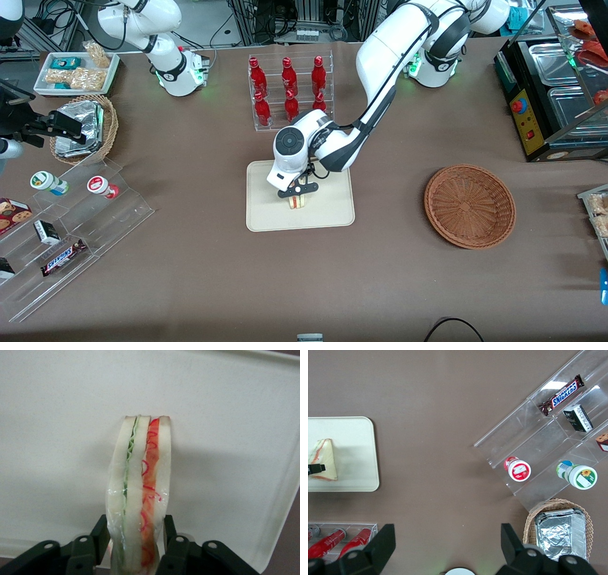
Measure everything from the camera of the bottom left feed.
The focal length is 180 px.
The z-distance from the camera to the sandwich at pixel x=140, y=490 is 136 mm.
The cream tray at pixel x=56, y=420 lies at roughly 186 mm from the camera.
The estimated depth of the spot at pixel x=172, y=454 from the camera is 198 mm.
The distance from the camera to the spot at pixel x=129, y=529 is 132 mm.
